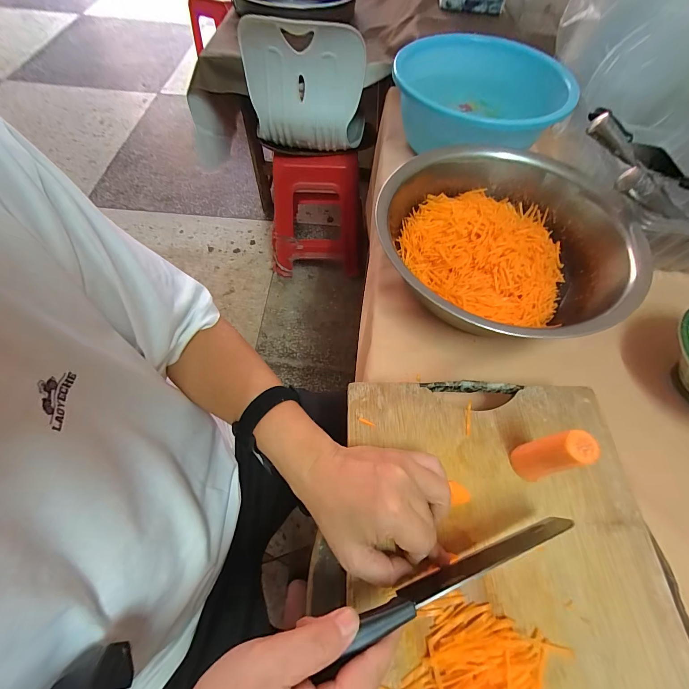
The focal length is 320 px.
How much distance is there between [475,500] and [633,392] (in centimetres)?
32.5

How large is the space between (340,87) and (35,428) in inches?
42.53

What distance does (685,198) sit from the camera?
1.984 ft

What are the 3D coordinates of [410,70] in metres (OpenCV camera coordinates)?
(0.148, -0.614, 0.712)

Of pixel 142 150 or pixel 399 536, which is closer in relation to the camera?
pixel 399 536

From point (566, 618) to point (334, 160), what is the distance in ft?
3.846

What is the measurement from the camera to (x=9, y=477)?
204 millimetres

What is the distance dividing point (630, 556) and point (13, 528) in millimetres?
506

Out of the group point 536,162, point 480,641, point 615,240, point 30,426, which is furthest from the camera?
point 536,162

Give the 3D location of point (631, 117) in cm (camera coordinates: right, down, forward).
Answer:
(57.2, -45.2, 63.3)

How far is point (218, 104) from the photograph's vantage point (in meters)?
1.207

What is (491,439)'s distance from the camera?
35.1 centimetres

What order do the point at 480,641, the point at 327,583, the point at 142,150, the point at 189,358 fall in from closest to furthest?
the point at 480,641 < the point at 327,583 < the point at 189,358 < the point at 142,150

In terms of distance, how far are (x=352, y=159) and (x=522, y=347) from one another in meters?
0.906

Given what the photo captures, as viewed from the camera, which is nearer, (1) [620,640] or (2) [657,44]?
(1) [620,640]

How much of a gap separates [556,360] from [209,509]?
0.517 m

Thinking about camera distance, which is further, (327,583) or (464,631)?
(327,583)

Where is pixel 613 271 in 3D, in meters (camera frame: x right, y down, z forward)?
(0.372, -0.101, 0.440)

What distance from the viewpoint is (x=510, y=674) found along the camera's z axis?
25.1 centimetres

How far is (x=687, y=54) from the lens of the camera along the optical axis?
591 mm

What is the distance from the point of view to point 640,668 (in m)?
0.266

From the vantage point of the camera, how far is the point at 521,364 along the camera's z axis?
0.474 metres

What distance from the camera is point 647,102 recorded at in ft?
2.048
